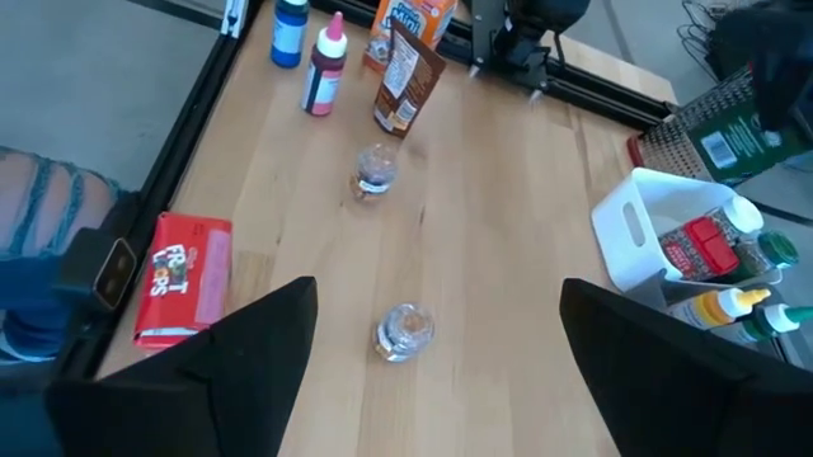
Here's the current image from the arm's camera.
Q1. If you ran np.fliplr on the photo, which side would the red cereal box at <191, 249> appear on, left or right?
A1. right

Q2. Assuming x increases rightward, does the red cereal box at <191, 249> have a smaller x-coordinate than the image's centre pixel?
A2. yes

